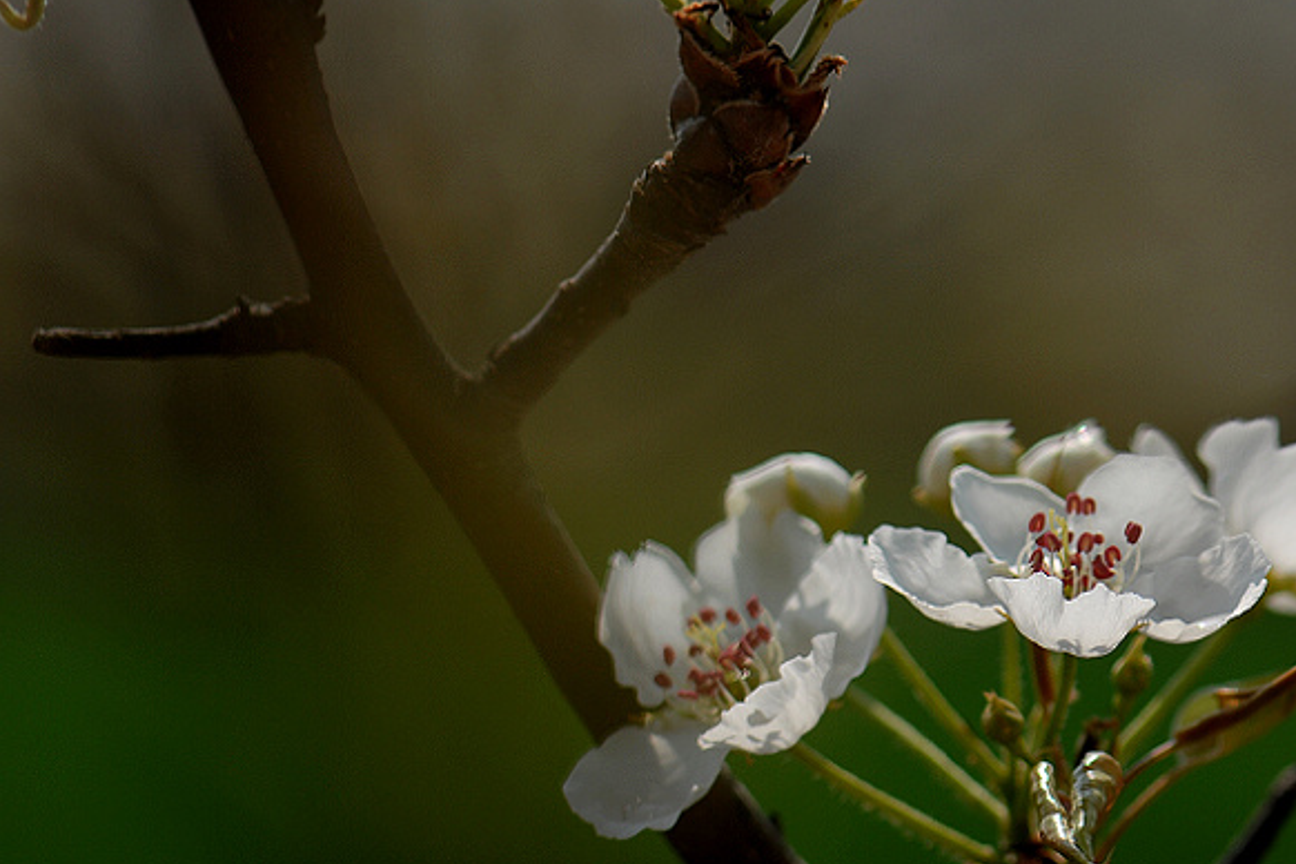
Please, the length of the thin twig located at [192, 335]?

about 0.7 inches

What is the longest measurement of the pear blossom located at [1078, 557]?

about 1.0 inches

